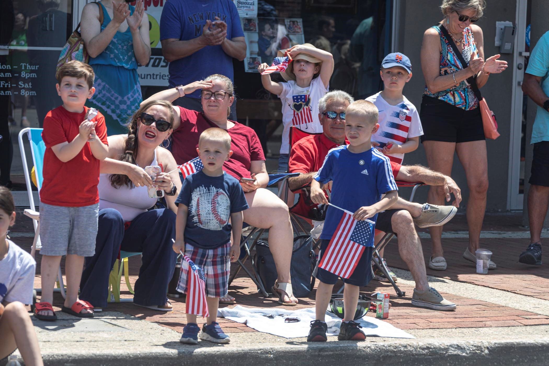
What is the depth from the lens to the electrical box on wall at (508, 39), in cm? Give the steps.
Edges: (508, 26), (506, 53)
Real size across the view ≈ 32.7 cm
Size in the image = √((508 - 506)² + (53 - 26)²) = 27 px
Focal length ≈ 1420 px
Distance from the camera = focal length · real size / size in the image = 1420 · 32.7 / 27 = 1719.8 cm
